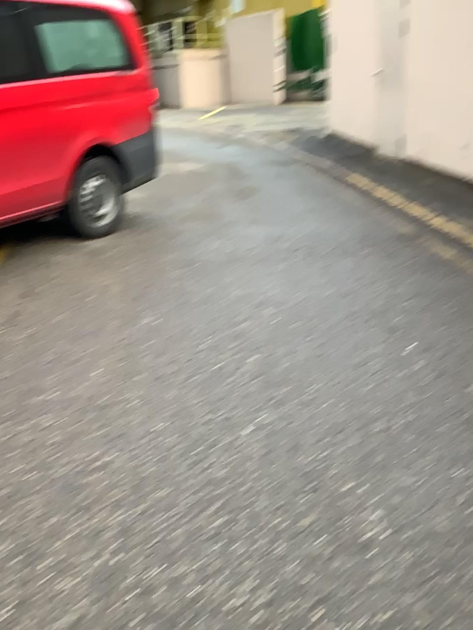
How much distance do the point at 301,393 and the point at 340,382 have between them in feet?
0.73

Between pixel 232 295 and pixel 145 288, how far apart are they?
60 cm

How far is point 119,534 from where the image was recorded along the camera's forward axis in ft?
7.59

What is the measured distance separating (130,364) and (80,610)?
1.82m

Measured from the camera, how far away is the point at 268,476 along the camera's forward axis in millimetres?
2645

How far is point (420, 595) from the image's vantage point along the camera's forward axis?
2.02 m

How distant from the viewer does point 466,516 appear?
7.80ft

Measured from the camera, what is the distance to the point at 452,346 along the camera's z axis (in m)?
3.90

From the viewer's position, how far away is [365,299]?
15.5 ft

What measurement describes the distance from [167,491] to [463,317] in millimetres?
2410

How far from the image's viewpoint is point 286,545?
224cm

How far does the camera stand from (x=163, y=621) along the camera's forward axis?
193 cm

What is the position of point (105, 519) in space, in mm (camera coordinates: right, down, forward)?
(-415, 650, 2394)

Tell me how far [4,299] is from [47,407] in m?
1.73

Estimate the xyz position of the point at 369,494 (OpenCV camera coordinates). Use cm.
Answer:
(44, 60, 252)

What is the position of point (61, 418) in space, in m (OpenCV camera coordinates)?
(-0.71, 0.42, 3.11)

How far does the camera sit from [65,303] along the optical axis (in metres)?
4.70
